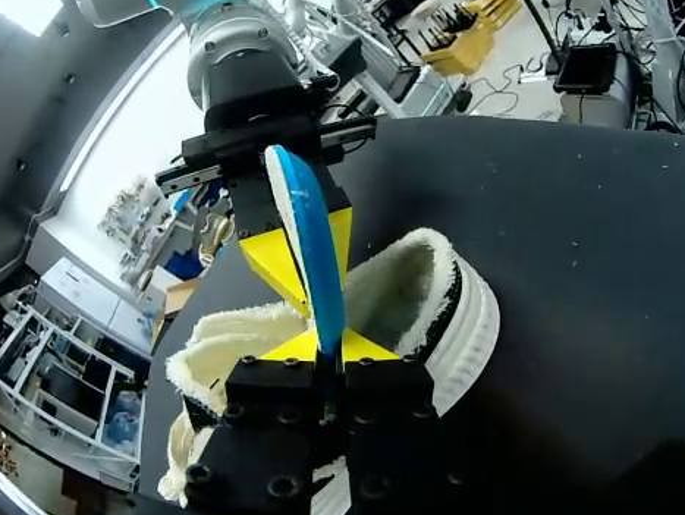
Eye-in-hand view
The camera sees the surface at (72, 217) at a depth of 350 cm.
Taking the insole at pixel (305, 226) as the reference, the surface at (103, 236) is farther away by 376 cm.
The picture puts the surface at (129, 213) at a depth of 394 cm.
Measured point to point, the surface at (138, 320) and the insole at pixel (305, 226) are 449 cm apart.
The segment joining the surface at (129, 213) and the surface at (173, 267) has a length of 126 cm.
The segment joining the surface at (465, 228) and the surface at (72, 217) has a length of 546 cm.
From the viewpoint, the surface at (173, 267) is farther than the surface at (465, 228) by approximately 361 cm.
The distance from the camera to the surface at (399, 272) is 16 cm.
